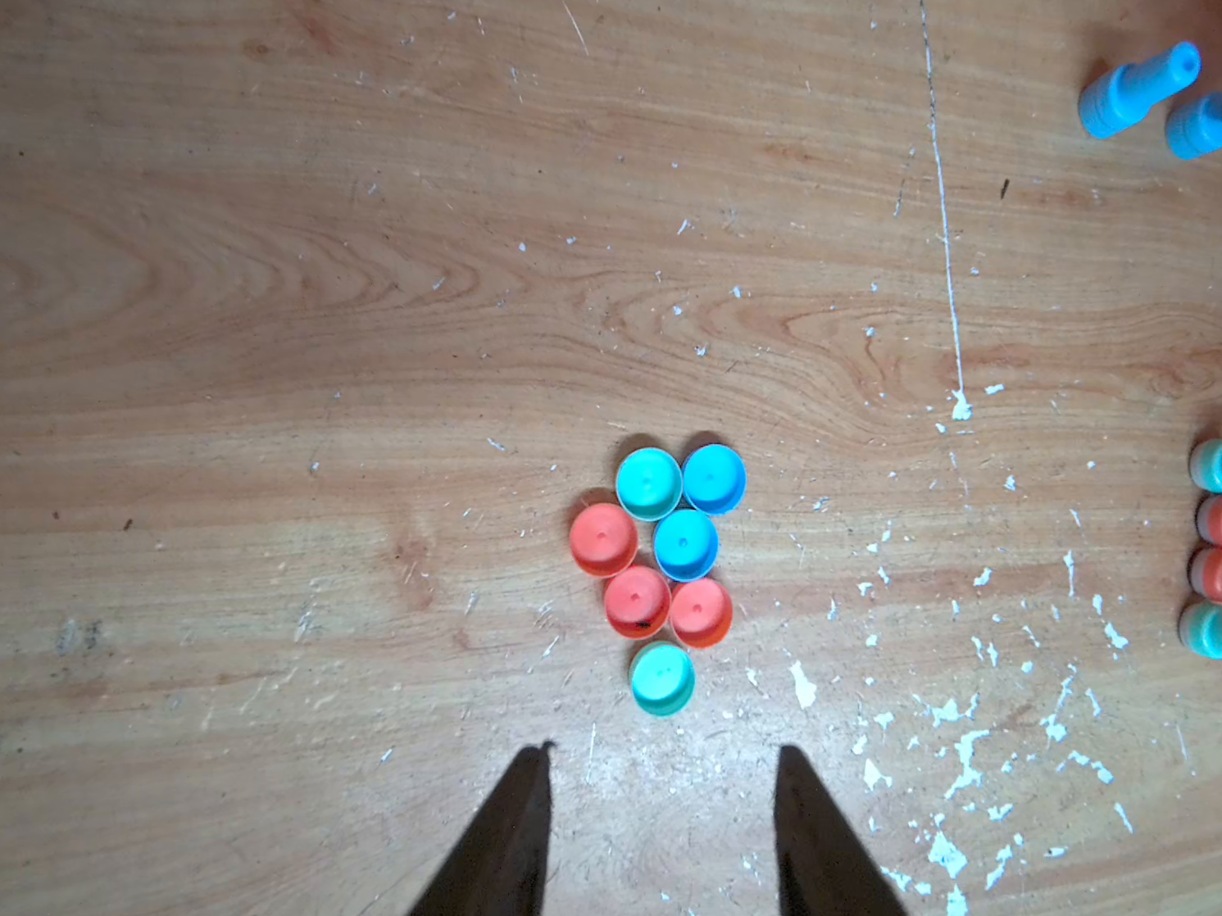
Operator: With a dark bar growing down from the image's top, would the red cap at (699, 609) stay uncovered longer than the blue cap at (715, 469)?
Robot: yes
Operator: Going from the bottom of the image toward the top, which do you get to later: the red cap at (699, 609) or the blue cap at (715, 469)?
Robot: the blue cap
